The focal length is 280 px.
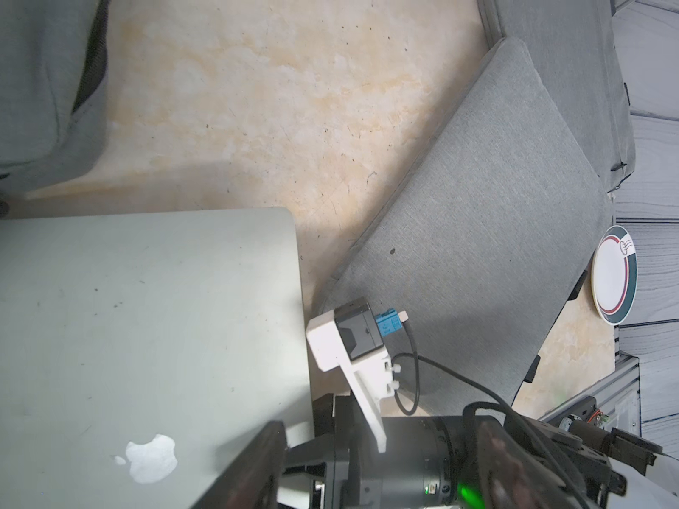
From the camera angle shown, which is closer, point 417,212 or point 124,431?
point 124,431

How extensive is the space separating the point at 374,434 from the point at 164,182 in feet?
0.765

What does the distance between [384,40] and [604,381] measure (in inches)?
27.22

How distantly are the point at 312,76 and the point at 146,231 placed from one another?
0.195 metres

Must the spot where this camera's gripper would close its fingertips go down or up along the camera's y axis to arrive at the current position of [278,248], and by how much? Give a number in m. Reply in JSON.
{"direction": "up", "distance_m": 0.056}

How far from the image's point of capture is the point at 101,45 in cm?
19.4

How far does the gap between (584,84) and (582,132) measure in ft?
0.228

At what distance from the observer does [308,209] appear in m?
0.280

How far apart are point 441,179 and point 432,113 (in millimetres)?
106

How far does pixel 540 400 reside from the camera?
1.448 ft

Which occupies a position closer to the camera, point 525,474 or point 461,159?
point 525,474

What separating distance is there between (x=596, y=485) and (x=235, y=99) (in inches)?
15.19

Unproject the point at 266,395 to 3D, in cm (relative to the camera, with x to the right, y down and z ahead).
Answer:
(-5.3, 9.9, 21.7)

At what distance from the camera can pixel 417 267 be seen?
278 mm

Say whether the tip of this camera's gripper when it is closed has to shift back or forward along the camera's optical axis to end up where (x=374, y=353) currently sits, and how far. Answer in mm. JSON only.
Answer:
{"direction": "forward", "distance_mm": 99}

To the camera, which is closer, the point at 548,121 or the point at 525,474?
the point at 525,474

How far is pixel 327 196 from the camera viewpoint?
28.7 cm

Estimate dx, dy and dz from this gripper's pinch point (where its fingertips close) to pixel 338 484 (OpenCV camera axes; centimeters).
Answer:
(-1.0, 8.2, 8.2)

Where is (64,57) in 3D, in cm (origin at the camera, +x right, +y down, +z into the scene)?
(-14.9, -10.1, 17.4)

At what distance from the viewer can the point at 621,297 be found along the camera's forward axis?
0.522 meters

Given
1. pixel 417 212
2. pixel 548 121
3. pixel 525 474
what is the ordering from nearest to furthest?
pixel 525 474 < pixel 417 212 < pixel 548 121

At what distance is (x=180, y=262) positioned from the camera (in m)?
0.214

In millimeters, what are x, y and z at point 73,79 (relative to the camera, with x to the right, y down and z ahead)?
(-147, -91, 177)

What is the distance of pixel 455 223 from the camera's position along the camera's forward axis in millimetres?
291

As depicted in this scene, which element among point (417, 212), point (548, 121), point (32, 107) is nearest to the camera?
point (32, 107)

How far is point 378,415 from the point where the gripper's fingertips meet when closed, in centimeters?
11.6

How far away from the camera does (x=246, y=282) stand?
22.1 centimetres
